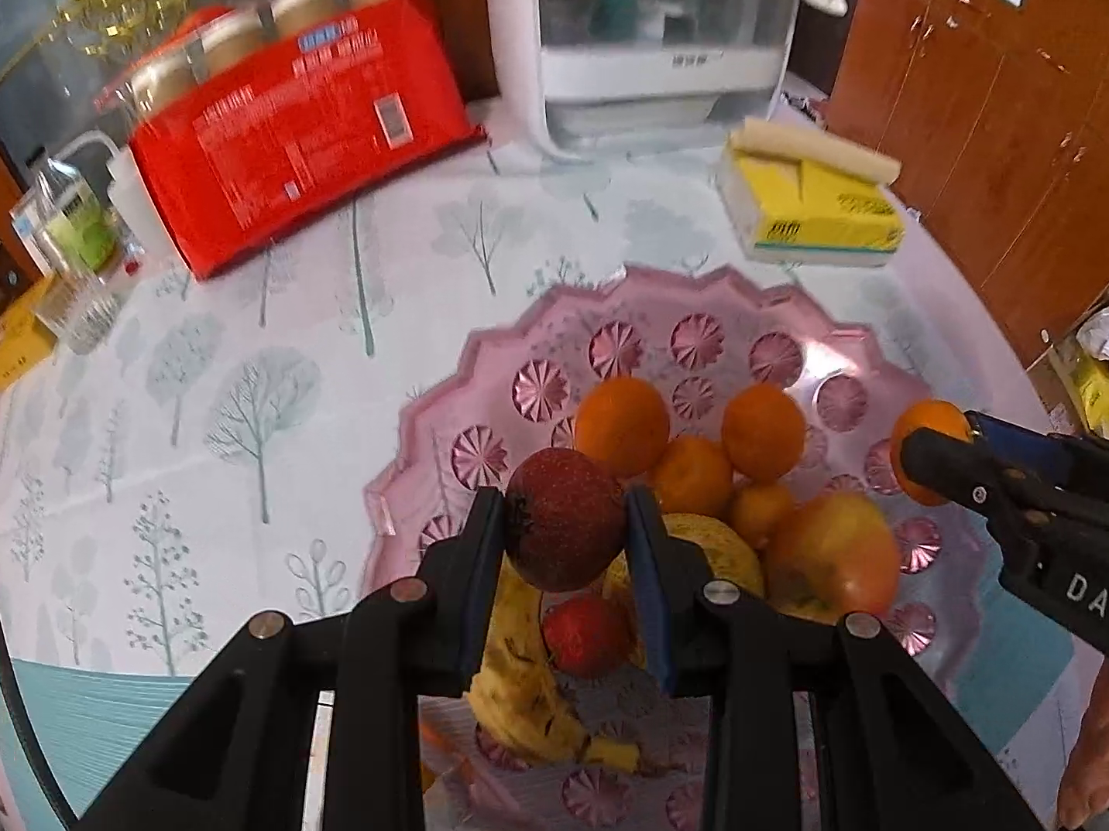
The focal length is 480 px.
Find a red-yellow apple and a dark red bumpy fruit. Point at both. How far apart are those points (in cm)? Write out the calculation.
Red-yellow apple: at (830, 562), depth ≈ 14.7 cm
Dark red bumpy fruit: at (563, 529), depth ≈ 10.4 cm
Gap in the image plane ≈ 10.6 cm
Depth gap = 14.7 − 10.4 = 4.3 cm
Distance = √(gap in the image plane² + depth gap²) = √(10.6² + 4.3²) = 11.4 cm
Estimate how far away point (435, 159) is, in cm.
40.2
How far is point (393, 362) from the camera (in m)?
0.29
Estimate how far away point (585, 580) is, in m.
0.11
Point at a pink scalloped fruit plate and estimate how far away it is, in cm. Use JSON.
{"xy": [713, 299], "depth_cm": 23.0}
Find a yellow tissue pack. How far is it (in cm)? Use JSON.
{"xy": [811, 209], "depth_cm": 28.3}
